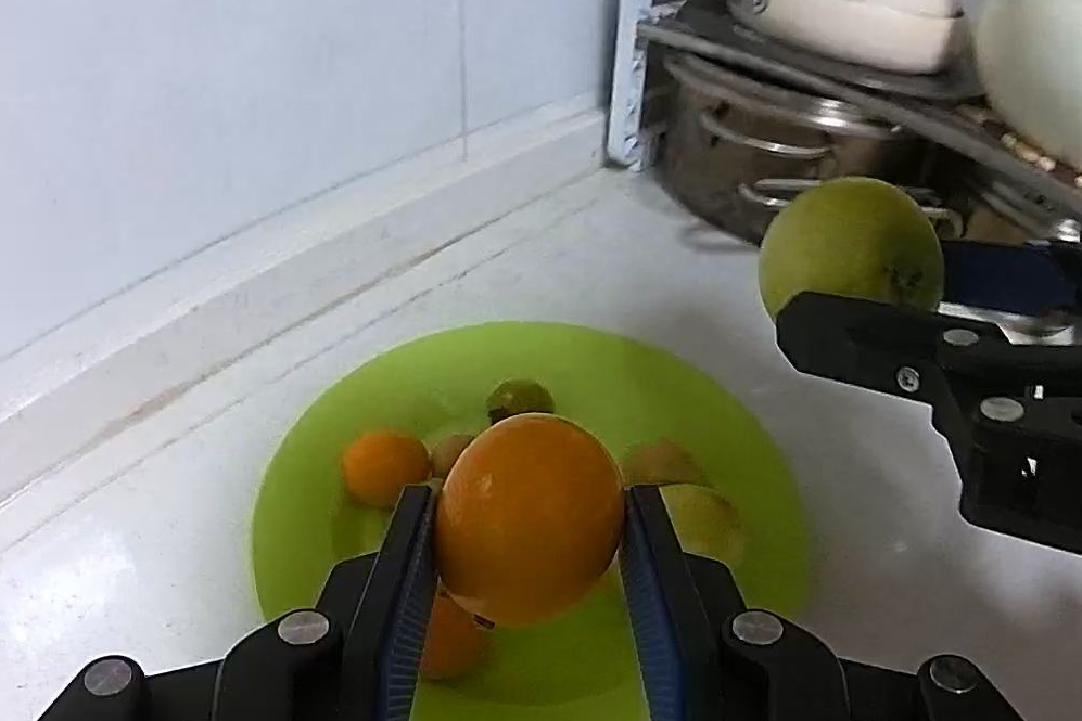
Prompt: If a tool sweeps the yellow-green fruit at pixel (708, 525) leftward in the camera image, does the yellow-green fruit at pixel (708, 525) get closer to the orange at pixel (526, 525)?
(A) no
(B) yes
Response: B

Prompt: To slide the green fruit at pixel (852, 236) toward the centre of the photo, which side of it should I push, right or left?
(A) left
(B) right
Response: B

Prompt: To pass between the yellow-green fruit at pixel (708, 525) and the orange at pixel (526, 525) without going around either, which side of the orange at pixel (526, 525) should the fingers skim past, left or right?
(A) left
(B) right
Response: B

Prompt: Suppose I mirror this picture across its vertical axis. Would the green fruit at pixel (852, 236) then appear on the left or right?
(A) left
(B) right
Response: A

